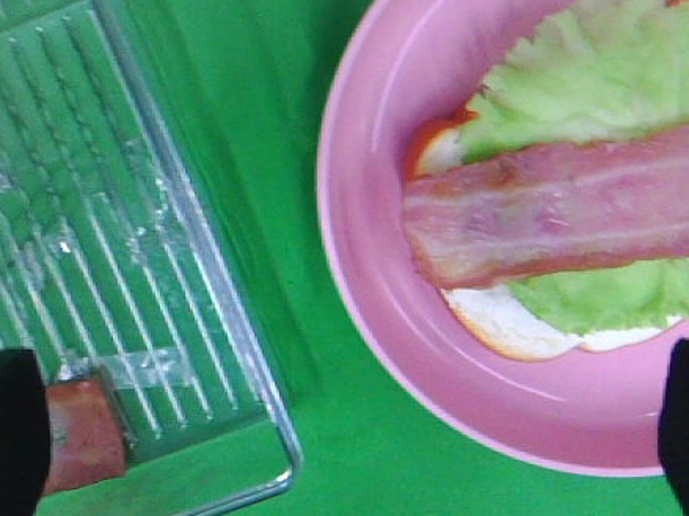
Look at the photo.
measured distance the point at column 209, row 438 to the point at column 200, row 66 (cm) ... 15
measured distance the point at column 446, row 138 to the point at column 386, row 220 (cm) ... 4
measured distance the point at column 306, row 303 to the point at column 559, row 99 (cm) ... 12
